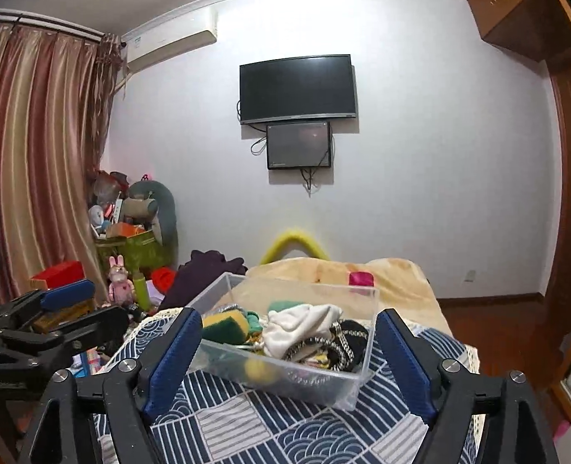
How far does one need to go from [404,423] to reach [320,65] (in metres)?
1.708

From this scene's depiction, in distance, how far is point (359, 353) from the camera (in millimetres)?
276

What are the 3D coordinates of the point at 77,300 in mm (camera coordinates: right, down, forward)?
(-189, 59, 172)

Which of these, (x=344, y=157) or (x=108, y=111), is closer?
(x=344, y=157)

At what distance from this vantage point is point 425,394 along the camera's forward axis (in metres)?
0.062

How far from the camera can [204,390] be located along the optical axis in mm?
277

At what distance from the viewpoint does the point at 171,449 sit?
7.65 inches

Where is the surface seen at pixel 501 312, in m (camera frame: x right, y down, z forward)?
(1.622, 0.570, 1.369)

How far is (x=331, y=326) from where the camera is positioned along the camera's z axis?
0.998 feet

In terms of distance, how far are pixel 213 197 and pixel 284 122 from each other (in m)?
0.711

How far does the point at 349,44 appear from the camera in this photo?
134.5 cm

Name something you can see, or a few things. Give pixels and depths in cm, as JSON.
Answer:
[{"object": "beige blanket", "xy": [328, 271], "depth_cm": 86.7}]

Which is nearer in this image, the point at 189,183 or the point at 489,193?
the point at 489,193

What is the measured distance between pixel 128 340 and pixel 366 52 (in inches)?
72.99

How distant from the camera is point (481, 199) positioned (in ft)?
4.501

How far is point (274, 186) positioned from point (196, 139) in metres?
0.672

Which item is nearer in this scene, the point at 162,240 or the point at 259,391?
the point at 259,391

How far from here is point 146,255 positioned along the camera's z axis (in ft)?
5.214
